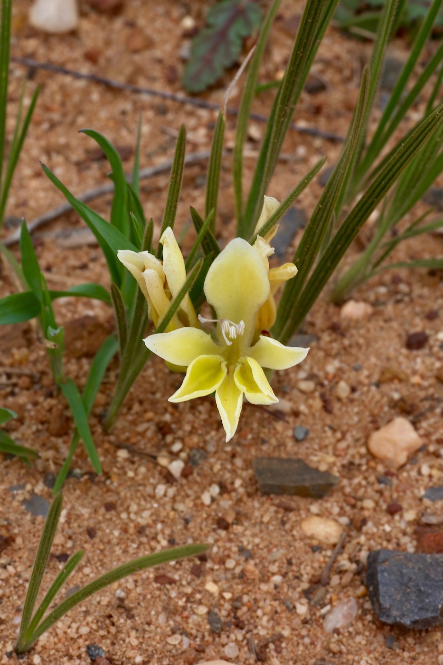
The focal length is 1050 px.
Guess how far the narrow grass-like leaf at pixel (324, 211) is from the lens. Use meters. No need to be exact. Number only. 0.24
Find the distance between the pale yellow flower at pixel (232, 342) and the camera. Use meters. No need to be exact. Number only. 0.23
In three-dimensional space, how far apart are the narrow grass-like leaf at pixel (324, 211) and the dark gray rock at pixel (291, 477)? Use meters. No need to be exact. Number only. 0.08
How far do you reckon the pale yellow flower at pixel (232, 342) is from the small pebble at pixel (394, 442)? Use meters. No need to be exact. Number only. 0.07
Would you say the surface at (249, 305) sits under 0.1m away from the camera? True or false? false
